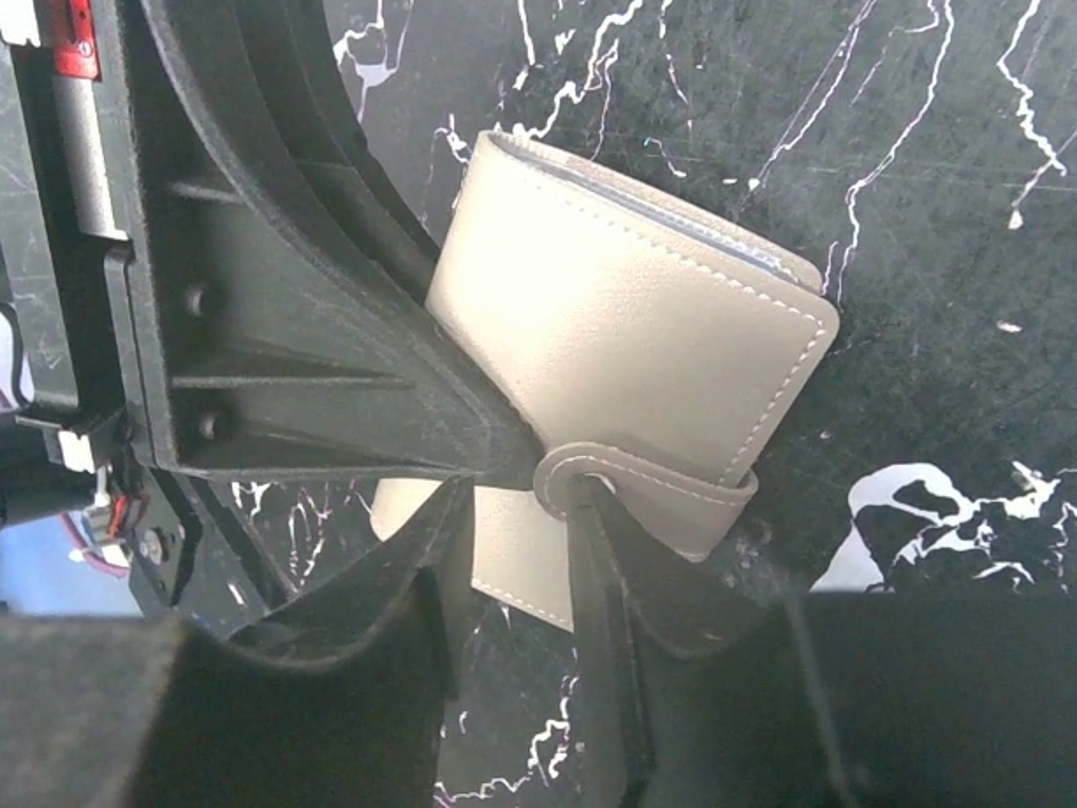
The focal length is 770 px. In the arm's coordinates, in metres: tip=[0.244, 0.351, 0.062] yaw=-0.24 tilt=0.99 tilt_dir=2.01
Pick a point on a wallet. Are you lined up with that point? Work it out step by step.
Wallet: at (639, 319)
Going straight down, the gripper lands at: (653, 448)
Offset right in the picture ≈ 0.014 m
Offset up in the picture ≈ 0.033 m
Picture right, in the arm's axes = (cos(yaw), sin(yaw)) = (cos(-0.24), sin(-0.24)) = (0.971, -0.238)
Picture up, in the arm's axes = (-sin(yaw), cos(yaw)) = (0.238, 0.971)
Move = offset right * picture right + offset up * picture up = 0.014 * (0.971, -0.238) + 0.033 * (0.238, 0.971) = (0.021, 0.029) m
Goal = tip + move = (0.244, 0.351) + (0.021, 0.029) = (0.265, 0.380) m
Distance to move = sqrt(0.021^2 + 0.029^2) = 0.036 m
Lined up (within 0.02 m)? 0.036 >= 0.02, so no
